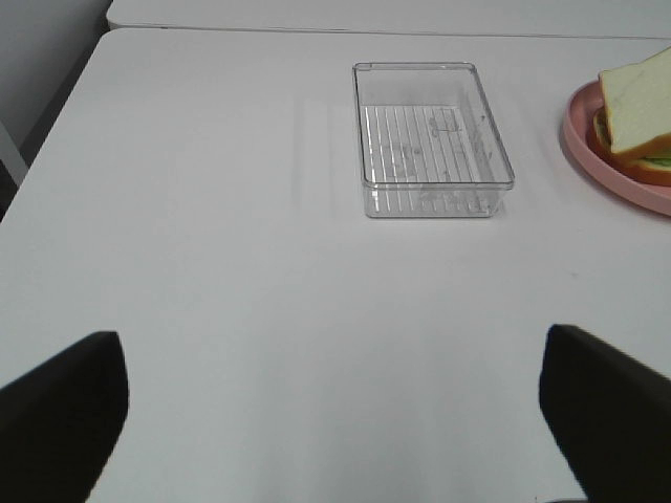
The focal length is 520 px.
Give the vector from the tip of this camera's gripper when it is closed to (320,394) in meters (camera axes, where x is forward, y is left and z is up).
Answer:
(0.247, 0.009, -0.086)

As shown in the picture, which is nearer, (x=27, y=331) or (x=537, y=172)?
(x=27, y=331)

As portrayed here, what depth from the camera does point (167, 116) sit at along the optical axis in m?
0.574

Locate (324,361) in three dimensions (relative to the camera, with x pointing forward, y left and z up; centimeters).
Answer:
(38.5, 0.7, -9.9)

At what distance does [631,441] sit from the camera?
90mm

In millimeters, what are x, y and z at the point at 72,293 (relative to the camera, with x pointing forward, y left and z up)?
(419, 209, -53)

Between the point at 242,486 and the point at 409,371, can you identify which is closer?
the point at 242,486

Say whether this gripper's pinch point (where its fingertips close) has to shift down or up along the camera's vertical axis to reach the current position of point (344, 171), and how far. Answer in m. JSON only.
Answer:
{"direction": "up", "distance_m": 0.090}

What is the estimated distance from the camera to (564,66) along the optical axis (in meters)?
0.657

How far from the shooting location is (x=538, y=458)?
0.343m

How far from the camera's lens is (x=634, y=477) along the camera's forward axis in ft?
0.292

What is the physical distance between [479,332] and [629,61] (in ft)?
1.564

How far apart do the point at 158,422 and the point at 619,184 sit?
447 mm

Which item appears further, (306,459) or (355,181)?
(355,181)

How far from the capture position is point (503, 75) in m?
0.642

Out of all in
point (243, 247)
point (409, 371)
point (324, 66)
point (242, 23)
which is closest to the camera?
point (409, 371)

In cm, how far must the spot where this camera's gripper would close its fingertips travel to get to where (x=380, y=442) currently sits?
25.4

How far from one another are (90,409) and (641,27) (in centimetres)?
84.2

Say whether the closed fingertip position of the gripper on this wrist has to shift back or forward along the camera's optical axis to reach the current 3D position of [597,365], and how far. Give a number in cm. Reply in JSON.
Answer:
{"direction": "back", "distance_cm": 2.1}

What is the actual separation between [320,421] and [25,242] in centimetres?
30.1

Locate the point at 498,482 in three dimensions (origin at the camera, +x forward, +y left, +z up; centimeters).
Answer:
(33.2, -10.5, -16.2)

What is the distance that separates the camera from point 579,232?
476mm

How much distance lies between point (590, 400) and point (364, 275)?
0.337 meters

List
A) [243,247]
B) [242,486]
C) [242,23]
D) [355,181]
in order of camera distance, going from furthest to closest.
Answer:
[242,23]
[355,181]
[243,247]
[242,486]

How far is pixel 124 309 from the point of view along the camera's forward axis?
1.348 ft

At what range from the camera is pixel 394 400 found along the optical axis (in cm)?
36.6

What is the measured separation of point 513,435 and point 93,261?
35.4cm
